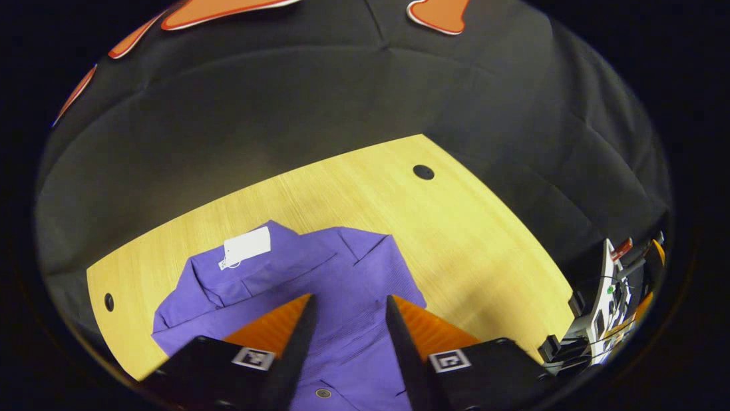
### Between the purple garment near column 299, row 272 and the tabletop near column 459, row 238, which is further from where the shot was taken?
the tabletop

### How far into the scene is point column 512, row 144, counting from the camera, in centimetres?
54.1 cm

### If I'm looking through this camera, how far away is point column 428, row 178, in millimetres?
509 mm

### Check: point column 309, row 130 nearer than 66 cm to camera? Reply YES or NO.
YES

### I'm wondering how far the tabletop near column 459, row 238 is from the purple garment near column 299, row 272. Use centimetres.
31.4 cm

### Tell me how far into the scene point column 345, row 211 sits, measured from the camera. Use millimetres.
412 mm

